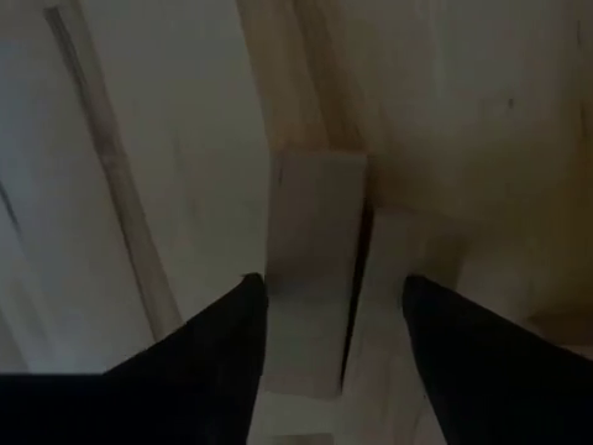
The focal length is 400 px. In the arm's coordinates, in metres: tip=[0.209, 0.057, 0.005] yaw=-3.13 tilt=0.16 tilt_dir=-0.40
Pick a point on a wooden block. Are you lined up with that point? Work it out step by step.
Wooden block: pixel (316, 178)
Spot straight below the gripper: (343, 295)
Offset right in the image ≈ -0.008 m
Offset up in the image ≈ 0.032 m
Image right, in the arm's axes = (cos(yaw), sin(yaw)) = (cos(-3.13), sin(-3.13)) = (-1.000, -0.012)
Image up, in the arm's axes = (-sin(yaw), cos(yaw)) = (0.012, -1.000)
Move = offset right × image right + offset up × image up = -0.008 × (-1.000, -0.012) + 0.032 × (0.012, -1.000) = (0.008, -0.032) m
Target = tip + move = (0.209, 0.057) + (0.008, -0.032) = (0.217, 0.025) m
Length of the move = √(0.008² + (-0.032)²) = 0.033 m
Lined up (within 0.02 m)? 0.033 ≥ 0.02, so no
